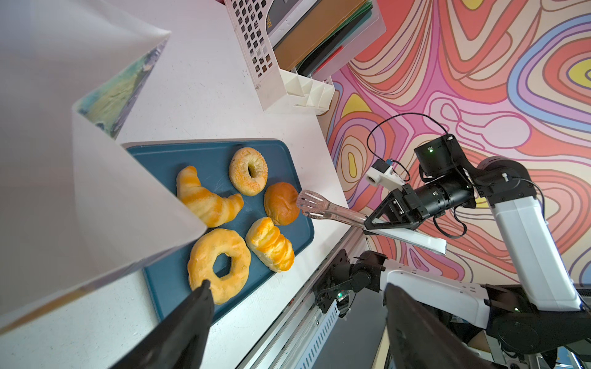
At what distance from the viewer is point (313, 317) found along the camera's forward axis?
0.484m

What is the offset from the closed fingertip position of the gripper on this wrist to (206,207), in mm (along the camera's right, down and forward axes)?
(-138, -14, 223)

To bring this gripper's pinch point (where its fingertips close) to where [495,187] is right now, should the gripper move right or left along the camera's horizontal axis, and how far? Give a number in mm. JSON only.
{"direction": "right", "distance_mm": 336}

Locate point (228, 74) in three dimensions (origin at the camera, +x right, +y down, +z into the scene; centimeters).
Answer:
(-15.9, -23.6, 48.3)

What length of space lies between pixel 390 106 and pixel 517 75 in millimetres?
300

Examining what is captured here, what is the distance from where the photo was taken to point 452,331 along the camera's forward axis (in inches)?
33.56

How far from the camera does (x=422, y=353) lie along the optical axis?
6.9 cm

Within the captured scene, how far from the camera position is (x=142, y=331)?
0.258 m

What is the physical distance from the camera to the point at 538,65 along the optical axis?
1.641ft

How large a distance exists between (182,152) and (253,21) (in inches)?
14.77

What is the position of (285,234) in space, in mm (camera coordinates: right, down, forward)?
(-25, 115, 483)

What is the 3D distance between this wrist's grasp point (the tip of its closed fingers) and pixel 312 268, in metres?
0.465

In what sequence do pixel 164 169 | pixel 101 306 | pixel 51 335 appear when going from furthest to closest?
pixel 164 169, pixel 101 306, pixel 51 335

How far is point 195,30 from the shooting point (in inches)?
17.53

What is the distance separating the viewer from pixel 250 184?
406mm

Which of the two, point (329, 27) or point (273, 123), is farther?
point (273, 123)

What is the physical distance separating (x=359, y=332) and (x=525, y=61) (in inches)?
31.46

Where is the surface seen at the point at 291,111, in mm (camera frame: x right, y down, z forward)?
(-14, -198, 618)

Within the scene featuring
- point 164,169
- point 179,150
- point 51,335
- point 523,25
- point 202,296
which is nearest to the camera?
point 202,296

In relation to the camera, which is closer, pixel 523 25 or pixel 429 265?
pixel 523 25

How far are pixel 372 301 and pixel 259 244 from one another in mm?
546

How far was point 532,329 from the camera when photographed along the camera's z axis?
1.154 ft

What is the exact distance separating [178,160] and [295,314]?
1.227 feet

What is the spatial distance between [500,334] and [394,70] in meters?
0.665

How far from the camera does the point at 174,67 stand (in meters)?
0.384

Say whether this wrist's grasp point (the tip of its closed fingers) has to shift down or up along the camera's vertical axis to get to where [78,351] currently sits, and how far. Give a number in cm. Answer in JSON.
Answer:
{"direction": "down", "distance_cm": 11.6}

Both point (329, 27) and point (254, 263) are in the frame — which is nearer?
point (254, 263)
